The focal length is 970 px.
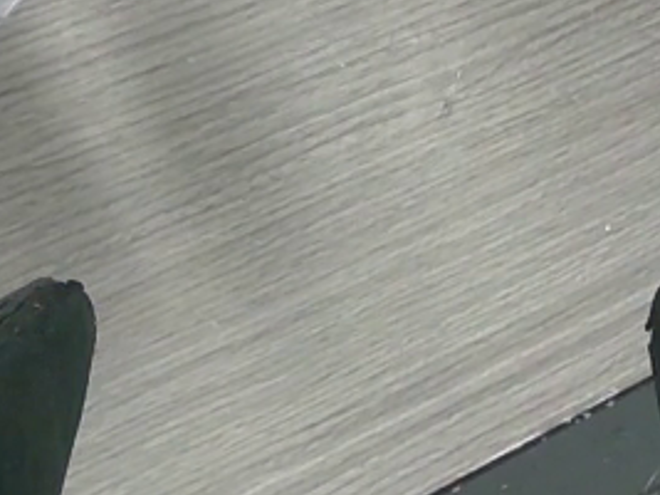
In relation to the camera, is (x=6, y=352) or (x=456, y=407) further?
(x=456, y=407)

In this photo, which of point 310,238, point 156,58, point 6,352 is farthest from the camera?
point 310,238

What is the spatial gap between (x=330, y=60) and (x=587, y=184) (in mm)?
97

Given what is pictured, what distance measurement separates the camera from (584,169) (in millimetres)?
311

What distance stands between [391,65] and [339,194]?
0.134 feet

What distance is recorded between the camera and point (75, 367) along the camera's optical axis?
14.5cm

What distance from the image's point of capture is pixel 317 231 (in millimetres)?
287

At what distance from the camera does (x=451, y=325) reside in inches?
12.09

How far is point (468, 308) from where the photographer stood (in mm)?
308

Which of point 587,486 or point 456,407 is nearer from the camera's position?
point 456,407

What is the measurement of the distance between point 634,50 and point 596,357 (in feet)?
0.34

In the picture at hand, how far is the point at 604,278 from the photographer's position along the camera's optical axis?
1.057 ft

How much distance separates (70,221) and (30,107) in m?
0.03

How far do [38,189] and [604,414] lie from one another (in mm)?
200

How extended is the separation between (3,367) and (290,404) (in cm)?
18.2

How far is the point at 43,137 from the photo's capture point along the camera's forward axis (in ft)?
0.84

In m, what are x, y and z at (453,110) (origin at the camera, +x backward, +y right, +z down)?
(-0.293, 0.038, -0.042)

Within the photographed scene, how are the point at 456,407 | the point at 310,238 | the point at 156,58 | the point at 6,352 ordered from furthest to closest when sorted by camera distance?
1. the point at 456,407
2. the point at 310,238
3. the point at 156,58
4. the point at 6,352

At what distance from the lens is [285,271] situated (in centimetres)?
28.6

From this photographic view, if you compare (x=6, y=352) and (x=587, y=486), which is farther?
(x=587, y=486)

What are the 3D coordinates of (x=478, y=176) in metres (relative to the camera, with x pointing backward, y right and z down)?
(-0.300, 0.046, -0.022)

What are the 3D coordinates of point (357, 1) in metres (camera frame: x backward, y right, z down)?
(-0.277, 0.008, -0.071)

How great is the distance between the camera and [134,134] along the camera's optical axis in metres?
0.27
